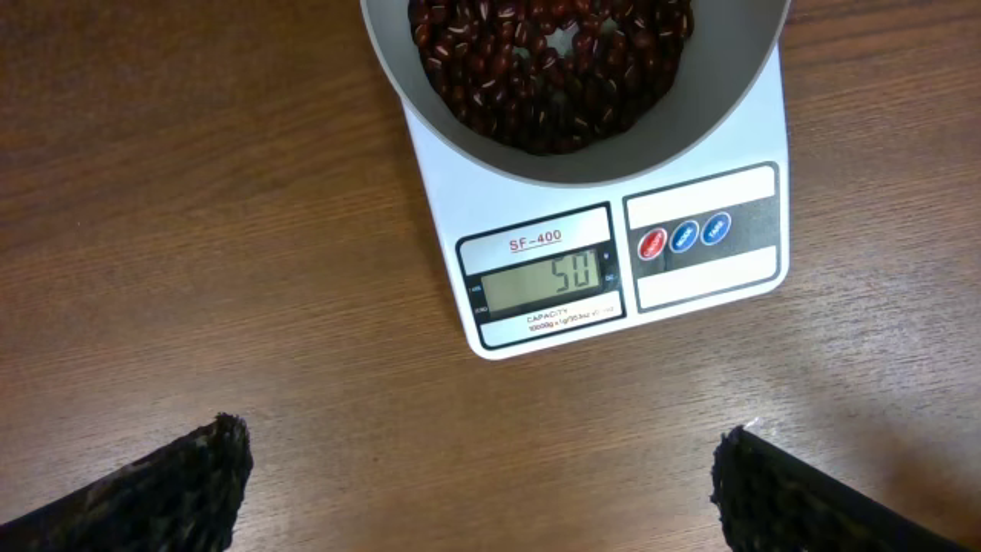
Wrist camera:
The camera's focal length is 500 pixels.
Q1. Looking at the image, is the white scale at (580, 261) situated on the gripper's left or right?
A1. Right, no doubt.

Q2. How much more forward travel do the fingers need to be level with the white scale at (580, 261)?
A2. The white scale at (580, 261) is 5.1 inches ahead.

